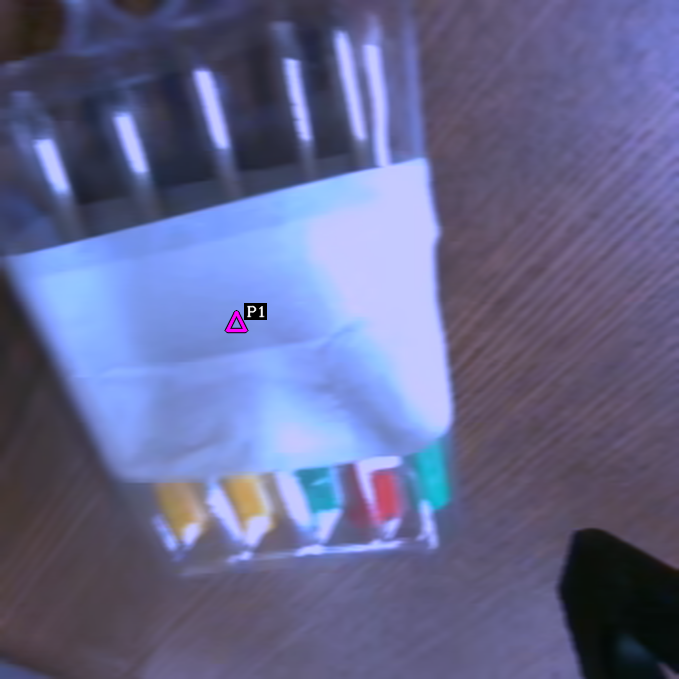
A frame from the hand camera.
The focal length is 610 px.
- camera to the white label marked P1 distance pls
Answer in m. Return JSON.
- {"value_m": 0.103}
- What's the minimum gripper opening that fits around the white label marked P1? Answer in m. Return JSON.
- {"value_m": 0.068}
